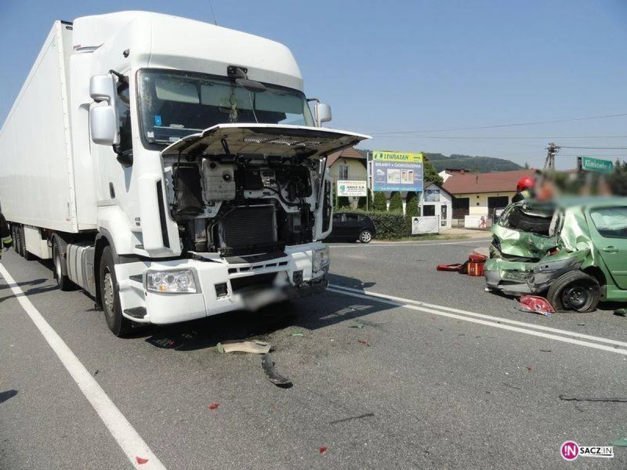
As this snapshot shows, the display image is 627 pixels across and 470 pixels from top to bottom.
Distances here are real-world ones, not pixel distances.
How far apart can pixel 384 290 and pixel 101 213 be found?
16.3 feet

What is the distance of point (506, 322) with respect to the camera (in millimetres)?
5871

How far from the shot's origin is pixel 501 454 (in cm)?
291

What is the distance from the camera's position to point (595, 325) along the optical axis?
18.8 feet

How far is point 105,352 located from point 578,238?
6522mm

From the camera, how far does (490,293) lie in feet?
25.4

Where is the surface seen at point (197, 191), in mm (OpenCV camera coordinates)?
(-1240, -460, 4730)

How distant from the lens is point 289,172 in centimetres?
553

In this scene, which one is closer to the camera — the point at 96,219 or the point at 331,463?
the point at 331,463

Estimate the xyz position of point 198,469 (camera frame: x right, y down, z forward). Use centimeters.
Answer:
(-74, 150, 285)

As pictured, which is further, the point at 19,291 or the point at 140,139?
the point at 19,291

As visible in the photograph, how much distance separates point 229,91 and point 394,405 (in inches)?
157

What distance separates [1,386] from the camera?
4301 mm

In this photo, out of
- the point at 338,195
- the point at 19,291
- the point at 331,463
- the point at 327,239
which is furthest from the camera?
the point at 338,195

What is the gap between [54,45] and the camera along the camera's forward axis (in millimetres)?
6512

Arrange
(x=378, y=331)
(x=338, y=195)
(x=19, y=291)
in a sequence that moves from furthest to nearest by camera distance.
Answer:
1. (x=338, y=195)
2. (x=19, y=291)
3. (x=378, y=331)

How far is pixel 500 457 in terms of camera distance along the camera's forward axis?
9.45 ft

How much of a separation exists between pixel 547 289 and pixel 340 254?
31.3ft

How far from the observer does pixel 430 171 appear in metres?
57.5

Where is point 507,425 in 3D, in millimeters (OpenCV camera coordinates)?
(1430, 1407, 3268)

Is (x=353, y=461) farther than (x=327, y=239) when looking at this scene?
No

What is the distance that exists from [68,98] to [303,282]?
14.4 feet

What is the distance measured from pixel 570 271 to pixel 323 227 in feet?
11.8
